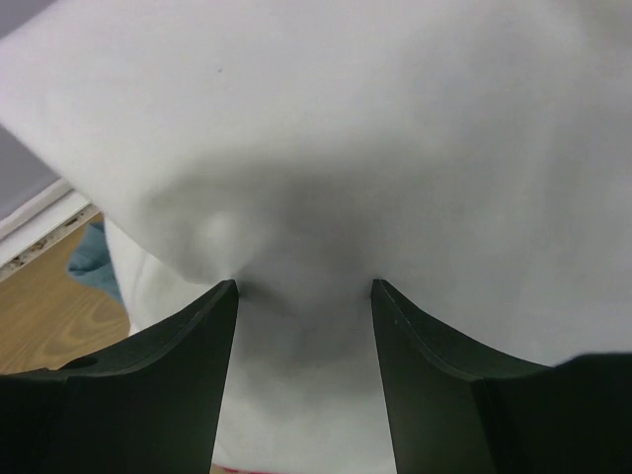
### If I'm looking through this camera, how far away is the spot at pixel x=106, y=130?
It's about 14.9 cm away.

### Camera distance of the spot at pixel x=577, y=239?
Around 15.9 cm.

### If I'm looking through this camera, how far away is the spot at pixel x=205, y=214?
Maybe 15.1 cm.

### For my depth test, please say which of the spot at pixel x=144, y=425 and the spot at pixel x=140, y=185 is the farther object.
That would be the spot at pixel x=140, y=185.

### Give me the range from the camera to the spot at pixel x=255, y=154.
That's 14.8 cm.

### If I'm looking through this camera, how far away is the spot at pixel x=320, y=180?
Depth: 14.9 cm.

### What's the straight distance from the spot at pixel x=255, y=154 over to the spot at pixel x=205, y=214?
~3.0 cm

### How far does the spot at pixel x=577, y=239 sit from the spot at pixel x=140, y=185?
17.7 cm

